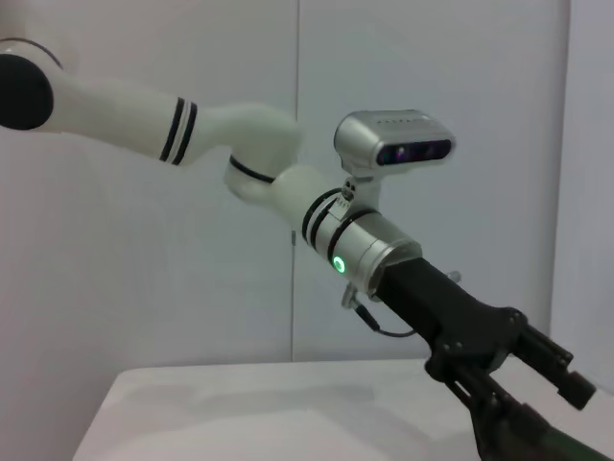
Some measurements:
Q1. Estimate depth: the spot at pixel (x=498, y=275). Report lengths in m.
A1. 0.831

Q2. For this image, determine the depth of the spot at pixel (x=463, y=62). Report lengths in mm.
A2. 768

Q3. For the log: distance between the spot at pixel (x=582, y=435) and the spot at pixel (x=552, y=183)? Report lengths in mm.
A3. 349

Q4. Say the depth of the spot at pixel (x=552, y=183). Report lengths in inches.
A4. 32.4

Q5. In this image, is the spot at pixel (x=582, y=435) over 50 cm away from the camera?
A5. Yes

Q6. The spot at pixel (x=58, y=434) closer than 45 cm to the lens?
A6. No

